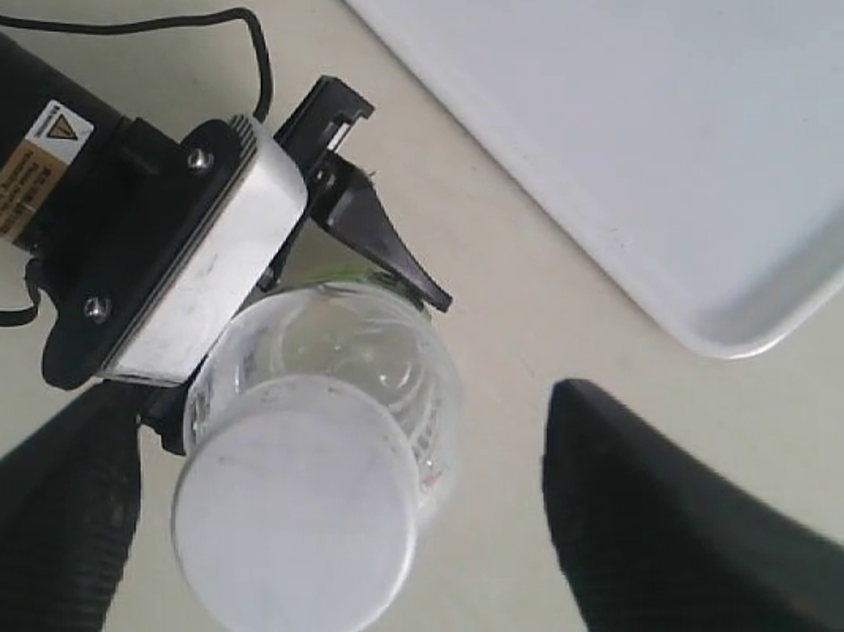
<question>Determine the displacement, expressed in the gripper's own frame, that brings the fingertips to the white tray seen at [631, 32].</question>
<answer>The TCP reaches the white tray seen at [631, 32] after a tool-frame translation of 0.130 m to the right, 0.032 m up and 0.249 m forward.</answer>
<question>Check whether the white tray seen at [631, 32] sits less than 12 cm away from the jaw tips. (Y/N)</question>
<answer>N</answer>
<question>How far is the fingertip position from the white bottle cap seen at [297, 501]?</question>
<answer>The white bottle cap seen at [297, 501] lies roughly 0.012 m from the fingertips.</answer>
